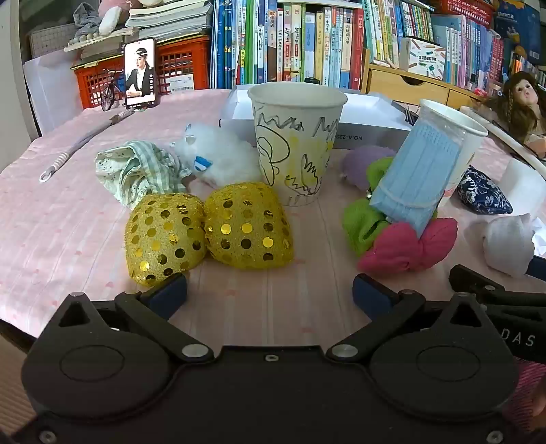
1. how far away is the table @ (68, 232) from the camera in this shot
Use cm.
Maybe 17.8 cm.
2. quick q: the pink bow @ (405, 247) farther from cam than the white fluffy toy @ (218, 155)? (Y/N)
N
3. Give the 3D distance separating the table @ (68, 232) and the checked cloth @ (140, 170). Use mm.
Around 104 mm, point to point.
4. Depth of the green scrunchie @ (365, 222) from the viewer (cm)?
It's roughly 15.2 cm from the lens.
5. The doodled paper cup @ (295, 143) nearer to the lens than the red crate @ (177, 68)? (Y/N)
Y
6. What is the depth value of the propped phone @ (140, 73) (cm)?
It's roughly 43.4 cm from the lens.
